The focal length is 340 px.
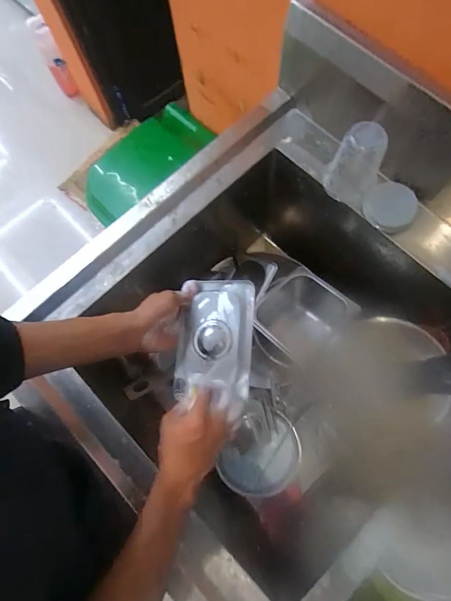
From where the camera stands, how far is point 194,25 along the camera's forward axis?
2.374 ft

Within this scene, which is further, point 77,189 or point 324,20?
point 77,189

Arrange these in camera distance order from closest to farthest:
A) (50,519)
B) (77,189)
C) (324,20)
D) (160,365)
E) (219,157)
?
1. (50,519)
2. (324,20)
3. (219,157)
4. (160,365)
5. (77,189)

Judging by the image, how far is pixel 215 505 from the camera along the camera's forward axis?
633 millimetres

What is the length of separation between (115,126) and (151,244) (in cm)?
170.7

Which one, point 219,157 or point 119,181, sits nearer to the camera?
point 219,157

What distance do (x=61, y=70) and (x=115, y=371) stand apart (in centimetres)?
177.4

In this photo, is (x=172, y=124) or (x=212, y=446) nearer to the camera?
(x=212, y=446)

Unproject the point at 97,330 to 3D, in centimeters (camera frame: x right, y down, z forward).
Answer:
(-16.0, 4.0, 42.8)

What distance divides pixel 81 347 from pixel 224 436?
0.689 feet

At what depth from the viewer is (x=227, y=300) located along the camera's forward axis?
1.606 ft

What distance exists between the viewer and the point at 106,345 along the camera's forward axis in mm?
433

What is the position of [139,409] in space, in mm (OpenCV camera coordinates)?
(-167, 214, 649)

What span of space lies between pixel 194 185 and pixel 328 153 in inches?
9.89

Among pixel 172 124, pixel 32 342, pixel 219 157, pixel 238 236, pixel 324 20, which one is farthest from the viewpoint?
pixel 172 124

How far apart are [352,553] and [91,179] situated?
1.099 meters

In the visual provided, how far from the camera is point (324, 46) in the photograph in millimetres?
538

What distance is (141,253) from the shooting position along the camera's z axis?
1.881 ft

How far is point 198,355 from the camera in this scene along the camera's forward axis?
48.0cm

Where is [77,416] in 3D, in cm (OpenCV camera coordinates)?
(-21.7, 17.1, 49.3)

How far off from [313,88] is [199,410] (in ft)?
2.165

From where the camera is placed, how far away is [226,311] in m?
0.487

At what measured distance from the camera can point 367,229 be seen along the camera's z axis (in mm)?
734
